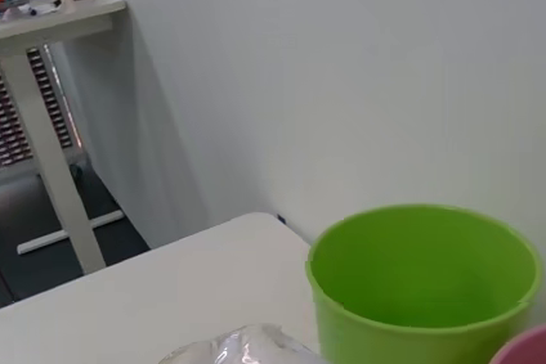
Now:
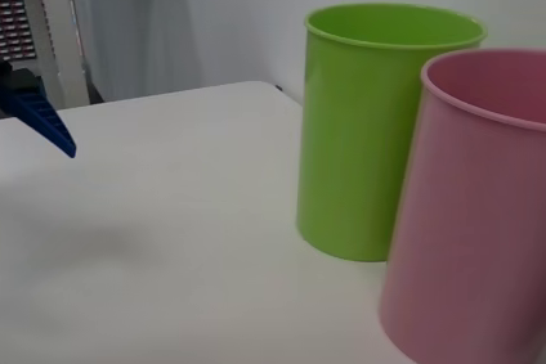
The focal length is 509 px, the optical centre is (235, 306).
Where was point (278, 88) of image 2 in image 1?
[280, 219]
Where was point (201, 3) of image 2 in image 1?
[187, 122]
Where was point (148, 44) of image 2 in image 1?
[141, 149]
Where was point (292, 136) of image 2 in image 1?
[306, 296]
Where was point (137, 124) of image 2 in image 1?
[134, 299]
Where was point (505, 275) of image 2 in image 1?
out of view
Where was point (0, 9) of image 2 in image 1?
out of view
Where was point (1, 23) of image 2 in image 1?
[0, 132]
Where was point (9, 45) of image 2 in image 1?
[10, 150]
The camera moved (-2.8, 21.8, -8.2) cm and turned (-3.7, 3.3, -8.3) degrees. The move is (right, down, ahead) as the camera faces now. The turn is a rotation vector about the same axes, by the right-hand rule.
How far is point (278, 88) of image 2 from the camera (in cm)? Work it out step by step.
Same point in image 1: (280, 219)
Lens distortion: small
Without the rotation = (280, 219) rotated by (3.7, -3.3, 8.3) degrees = (266, 191)
Shift in y = 191 - 88 = 103 px
Pixels from centre = 191 - 306 = -115 px
Depth = (focal length * move down - pixels from centre * move ahead) / shift = (509 * 21.8 - (-115) * (-8.2)) / 103 = (11096.2 - 943) / 103 = 10153.2 / 103 = 98.6 cm
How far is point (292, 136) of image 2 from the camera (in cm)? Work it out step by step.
Same point in image 1: (306, 296)
Lens distortion: small
Without the rotation = (306, 296) rotated by (3.7, -3.3, 8.3) degrees = (280, 272)
Shift in y = 272 - 136 = 136 px
Pixels from centre = 272 - 306 = -34 px
Depth = (focal length * move down - pixels from centre * move ahead) / shift = (509 * 21.8 - (-34) * (-8.2)) / 136 = (11096.2 - 278.8) / 136 = 10817.4 / 136 = 79.5 cm
